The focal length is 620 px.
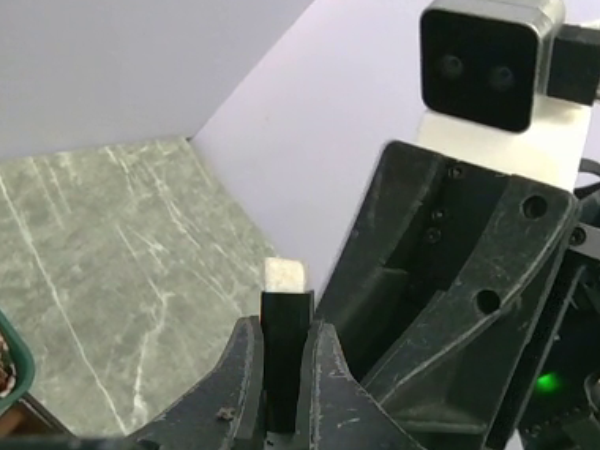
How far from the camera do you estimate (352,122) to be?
82.8cm

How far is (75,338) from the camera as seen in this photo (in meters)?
0.532

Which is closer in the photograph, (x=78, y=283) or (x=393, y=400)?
(x=393, y=400)

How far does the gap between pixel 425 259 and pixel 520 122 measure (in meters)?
0.060

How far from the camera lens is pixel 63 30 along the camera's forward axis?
1.734 feet

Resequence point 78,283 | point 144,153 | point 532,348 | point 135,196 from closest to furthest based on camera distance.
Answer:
point 532,348
point 78,283
point 135,196
point 144,153

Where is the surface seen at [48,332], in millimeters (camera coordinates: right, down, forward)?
(-211, 90, 518)

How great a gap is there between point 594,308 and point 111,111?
22.40 inches

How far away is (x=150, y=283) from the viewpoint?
64.5 cm

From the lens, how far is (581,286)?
249 millimetres

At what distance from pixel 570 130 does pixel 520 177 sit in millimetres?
38

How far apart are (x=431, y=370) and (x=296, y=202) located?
726 millimetres

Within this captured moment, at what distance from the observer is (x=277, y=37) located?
83.6 cm

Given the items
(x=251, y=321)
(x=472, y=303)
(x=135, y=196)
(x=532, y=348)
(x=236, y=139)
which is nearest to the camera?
(x=251, y=321)

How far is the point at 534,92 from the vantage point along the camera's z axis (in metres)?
0.205

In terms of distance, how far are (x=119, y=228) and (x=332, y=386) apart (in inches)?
23.76

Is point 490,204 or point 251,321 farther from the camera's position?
point 490,204

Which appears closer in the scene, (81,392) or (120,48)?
(81,392)

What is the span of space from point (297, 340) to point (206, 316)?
560 millimetres

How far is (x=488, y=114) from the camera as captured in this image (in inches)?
8.62

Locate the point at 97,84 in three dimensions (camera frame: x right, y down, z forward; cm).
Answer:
(-20.1, -13.9, 62.7)

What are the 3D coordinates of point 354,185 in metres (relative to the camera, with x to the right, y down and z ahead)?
(0.074, -0.053, 0.843)

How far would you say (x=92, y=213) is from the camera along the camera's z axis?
65.2 centimetres
